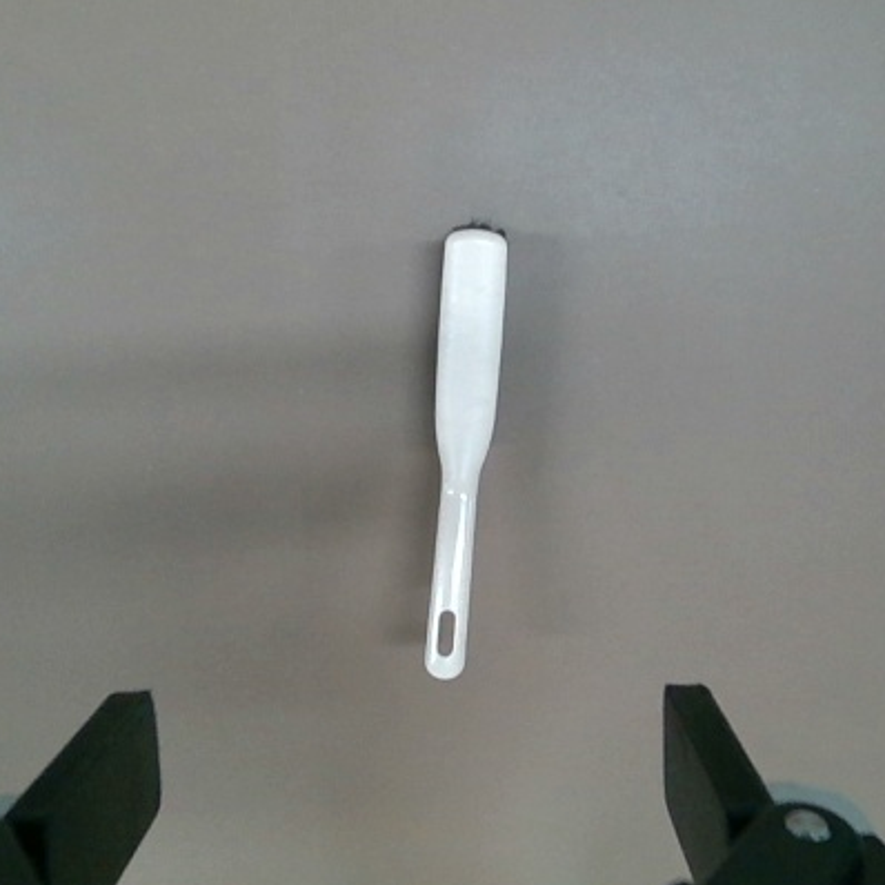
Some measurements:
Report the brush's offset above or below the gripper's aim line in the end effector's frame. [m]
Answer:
Up: 0.003m
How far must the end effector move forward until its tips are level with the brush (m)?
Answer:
About 0.374m
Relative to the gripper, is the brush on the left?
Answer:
Nope
